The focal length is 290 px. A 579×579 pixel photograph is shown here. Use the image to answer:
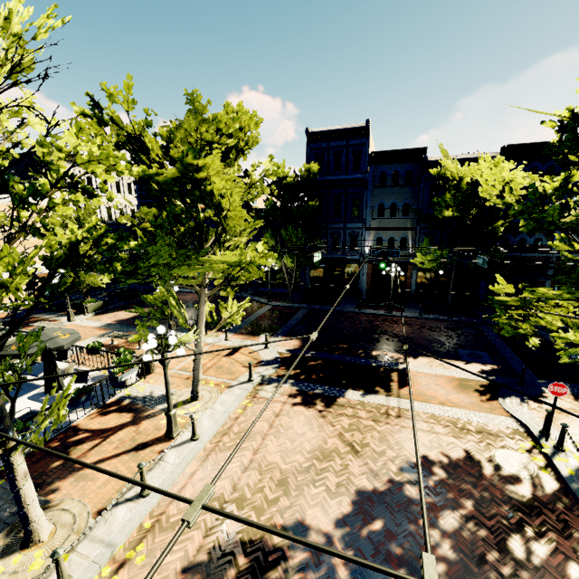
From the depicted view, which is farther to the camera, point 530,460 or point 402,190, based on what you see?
point 402,190

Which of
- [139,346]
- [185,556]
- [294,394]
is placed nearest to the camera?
[185,556]

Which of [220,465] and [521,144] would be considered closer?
[220,465]

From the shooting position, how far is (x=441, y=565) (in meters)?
5.84

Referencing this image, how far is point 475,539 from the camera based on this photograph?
20.7 feet

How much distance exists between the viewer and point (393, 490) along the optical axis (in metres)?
7.49

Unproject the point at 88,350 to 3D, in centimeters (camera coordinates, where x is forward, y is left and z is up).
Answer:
(1370, 953, -289)

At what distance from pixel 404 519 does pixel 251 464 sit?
4.13 meters

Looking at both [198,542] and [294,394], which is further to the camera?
[294,394]

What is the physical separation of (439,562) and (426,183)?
76.3ft

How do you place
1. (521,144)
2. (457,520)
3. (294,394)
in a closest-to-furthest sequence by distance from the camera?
(457,520) → (294,394) → (521,144)

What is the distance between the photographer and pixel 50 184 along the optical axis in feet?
15.5

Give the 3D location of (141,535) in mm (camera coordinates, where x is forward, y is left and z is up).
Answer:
(6477, 3309, -5495)

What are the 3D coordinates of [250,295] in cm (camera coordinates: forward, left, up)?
(2738, 372, -56)

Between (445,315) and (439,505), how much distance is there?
16.2 m

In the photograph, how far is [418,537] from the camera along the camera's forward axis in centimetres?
637

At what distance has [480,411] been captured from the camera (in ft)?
34.7

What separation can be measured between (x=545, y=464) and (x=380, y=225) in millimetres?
19563

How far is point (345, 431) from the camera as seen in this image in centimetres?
961

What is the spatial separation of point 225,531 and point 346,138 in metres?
25.8

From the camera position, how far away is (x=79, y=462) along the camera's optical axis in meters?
2.09

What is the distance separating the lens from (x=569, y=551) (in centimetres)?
608

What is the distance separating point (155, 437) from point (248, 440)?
9.78 ft
